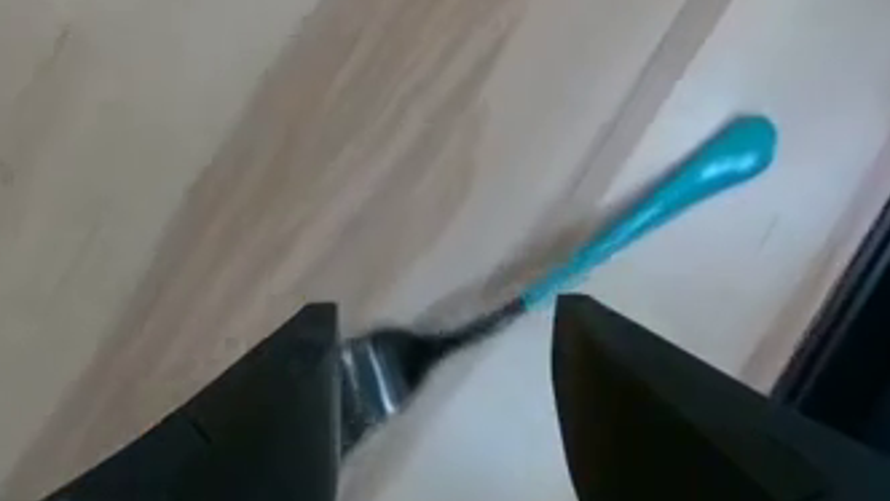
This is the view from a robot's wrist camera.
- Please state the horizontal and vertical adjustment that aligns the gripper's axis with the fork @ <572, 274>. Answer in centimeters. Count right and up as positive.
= 5.1, -5.6
